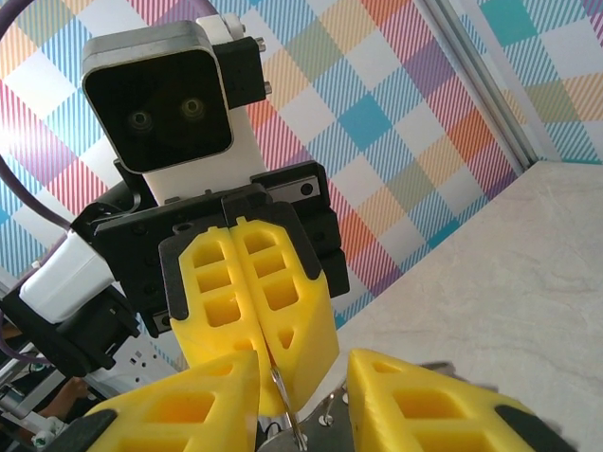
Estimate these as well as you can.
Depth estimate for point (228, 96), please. It's about 5.3 inches away.
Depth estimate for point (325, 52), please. It's about 29.0 inches away.
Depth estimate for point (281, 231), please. It's about 5.2 inches away.
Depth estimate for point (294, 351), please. It's about 4.1 inches away.
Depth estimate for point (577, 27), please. It's about 21.8 inches away.
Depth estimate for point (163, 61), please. It's about 4.5 inches away.
